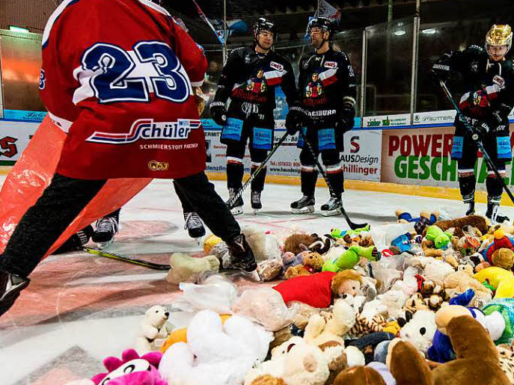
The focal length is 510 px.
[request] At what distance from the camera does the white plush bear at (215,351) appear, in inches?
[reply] 53.1 in
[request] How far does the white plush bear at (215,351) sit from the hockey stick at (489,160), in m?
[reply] 3.651 m
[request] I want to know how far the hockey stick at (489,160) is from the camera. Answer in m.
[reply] 4.372 m
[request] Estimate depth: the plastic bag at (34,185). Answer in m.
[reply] 2.095 m
